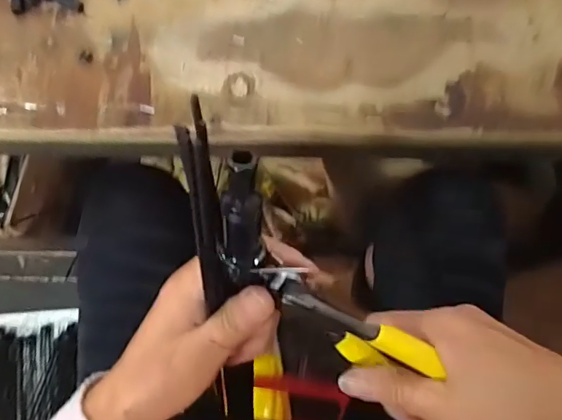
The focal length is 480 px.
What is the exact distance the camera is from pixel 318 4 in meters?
0.42

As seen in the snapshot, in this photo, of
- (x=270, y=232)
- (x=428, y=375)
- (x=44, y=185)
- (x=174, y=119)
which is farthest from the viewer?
(x=270, y=232)

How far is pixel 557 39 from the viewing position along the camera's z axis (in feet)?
1.34

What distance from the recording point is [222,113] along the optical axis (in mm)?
393

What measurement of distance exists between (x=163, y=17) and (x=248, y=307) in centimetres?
29.1

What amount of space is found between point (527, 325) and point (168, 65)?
23.38 inches

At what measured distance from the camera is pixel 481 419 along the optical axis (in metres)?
0.23

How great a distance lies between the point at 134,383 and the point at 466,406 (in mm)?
169

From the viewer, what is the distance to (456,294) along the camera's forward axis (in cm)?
41.9

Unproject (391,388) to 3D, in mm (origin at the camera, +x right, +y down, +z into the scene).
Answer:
(57, 94, 256)

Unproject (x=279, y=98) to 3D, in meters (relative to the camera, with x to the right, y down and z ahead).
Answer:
(-0.002, -0.091, 0.396)

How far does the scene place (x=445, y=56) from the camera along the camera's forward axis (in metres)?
0.41

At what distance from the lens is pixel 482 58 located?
404 millimetres

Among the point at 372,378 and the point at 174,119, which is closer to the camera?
the point at 372,378

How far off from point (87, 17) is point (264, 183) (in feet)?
2.38

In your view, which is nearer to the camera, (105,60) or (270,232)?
(105,60)

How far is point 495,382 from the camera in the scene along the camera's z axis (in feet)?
0.77

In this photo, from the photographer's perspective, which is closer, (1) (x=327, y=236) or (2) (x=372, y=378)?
(2) (x=372, y=378)

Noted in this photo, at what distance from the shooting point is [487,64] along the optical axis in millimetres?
402

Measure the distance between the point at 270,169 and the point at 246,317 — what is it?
0.79 metres

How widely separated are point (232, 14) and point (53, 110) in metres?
0.17

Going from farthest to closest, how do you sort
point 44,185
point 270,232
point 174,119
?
point 270,232, point 44,185, point 174,119

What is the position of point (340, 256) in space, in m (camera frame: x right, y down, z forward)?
(0.119, 0.093, 0.975)
